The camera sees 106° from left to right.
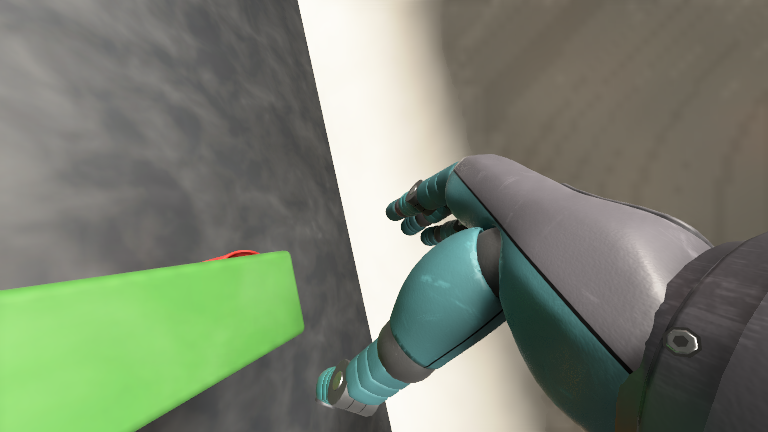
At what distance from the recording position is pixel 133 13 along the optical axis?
0.269 m

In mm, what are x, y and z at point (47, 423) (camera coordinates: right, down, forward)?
(-85, 53, 73)

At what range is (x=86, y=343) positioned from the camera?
0.274 feet

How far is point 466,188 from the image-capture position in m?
0.106

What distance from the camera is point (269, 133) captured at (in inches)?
16.10

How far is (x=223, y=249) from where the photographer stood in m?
0.294

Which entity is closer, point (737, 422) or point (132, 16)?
point (737, 422)

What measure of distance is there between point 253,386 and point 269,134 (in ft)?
1.017

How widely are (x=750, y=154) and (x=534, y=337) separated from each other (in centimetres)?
62.5

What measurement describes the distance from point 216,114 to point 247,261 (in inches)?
10.31

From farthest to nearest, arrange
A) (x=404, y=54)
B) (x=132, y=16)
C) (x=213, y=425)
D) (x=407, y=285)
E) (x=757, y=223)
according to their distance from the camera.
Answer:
(x=404, y=54) → (x=757, y=223) → (x=132, y=16) → (x=213, y=425) → (x=407, y=285)

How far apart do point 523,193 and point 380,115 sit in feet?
1.908

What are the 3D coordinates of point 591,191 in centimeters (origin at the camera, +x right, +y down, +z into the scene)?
(34.8, -4.1, 48.7)

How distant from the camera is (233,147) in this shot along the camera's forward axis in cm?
34.1

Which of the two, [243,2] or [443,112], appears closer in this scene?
[243,2]

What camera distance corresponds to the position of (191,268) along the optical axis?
0.385 ft

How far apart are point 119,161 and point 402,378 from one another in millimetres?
270

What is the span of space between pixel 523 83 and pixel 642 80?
17.4cm

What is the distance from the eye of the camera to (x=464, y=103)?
1.841ft

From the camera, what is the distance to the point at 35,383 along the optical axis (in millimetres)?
73

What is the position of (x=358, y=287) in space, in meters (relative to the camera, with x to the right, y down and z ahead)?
(-0.047, 0.132, 0.537)

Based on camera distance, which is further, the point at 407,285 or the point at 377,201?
the point at 377,201

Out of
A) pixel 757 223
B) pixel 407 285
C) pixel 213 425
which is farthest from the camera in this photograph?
pixel 757 223
